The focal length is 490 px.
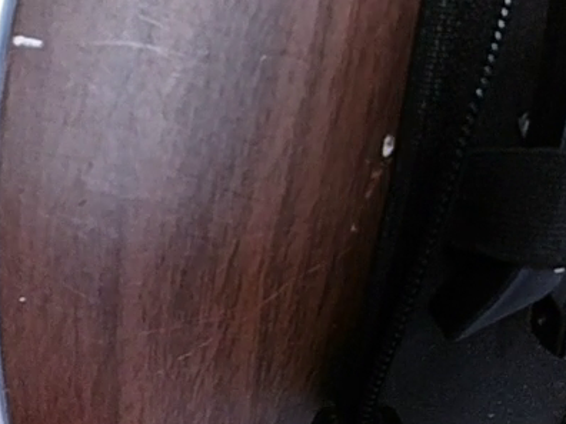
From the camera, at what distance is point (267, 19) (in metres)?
0.08

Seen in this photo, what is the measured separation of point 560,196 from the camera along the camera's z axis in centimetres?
6.6

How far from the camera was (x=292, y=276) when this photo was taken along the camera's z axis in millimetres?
91

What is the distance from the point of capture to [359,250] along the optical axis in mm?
90

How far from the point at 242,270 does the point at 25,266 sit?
46 mm

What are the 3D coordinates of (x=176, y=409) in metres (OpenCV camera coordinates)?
(-0.025, 0.045, 0.103)

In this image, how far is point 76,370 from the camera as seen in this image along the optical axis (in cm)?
10.0

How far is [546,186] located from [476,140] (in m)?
0.01

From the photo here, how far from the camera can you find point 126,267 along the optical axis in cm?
9.1

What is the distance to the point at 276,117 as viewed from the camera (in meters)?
0.08

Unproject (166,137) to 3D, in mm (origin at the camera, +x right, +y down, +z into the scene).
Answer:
(-20, -13, 83)

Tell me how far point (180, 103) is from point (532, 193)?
0.195ft

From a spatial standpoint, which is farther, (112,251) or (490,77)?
(112,251)

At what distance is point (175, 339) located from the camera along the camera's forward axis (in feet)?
0.32

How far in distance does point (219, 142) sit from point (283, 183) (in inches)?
0.53

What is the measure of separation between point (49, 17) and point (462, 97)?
7.3 centimetres

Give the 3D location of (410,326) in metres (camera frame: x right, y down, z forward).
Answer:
(0.023, 0.022, 0.086)

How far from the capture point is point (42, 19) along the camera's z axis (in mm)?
75

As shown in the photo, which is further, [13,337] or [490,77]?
[13,337]

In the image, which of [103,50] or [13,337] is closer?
[103,50]

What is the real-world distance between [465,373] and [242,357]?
0.151ft
